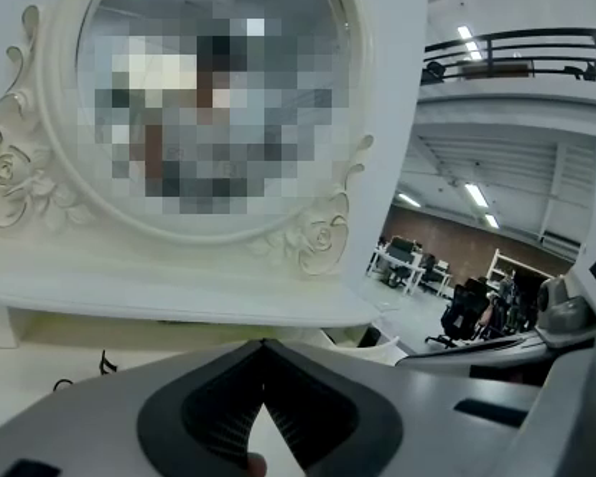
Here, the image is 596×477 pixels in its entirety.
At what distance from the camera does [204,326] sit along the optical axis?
330 millimetres

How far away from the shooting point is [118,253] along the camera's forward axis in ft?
0.792

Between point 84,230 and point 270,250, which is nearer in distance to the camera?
point 84,230

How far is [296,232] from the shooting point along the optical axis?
0.399 meters

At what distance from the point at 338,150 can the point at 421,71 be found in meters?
0.502

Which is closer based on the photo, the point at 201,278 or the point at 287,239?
the point at 201,278

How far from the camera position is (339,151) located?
15.13 inches

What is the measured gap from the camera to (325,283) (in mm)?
468

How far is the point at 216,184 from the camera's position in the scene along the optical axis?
0.969 feet

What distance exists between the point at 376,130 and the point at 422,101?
2.577 meters

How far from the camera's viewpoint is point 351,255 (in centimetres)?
52.7

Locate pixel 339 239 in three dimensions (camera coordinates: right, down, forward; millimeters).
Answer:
(87, 2, 456)

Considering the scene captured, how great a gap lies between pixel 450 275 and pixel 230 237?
5608 mm

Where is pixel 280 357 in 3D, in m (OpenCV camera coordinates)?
(-0.007, 0.054, 0.093)

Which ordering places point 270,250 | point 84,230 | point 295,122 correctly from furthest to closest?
point 270,250, point 295,122, point 84,230

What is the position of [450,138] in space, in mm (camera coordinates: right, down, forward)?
(2049, -1277, 2497)

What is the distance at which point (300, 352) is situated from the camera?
0.313 feet

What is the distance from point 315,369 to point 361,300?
39.8cm

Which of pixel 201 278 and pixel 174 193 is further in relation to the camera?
pixel 201 278

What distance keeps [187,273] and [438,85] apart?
3.018 m

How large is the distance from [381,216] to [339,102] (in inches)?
12.88

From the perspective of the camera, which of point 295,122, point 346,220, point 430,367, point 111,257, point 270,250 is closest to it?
point 430,367

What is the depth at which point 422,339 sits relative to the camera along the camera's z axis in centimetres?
285.9
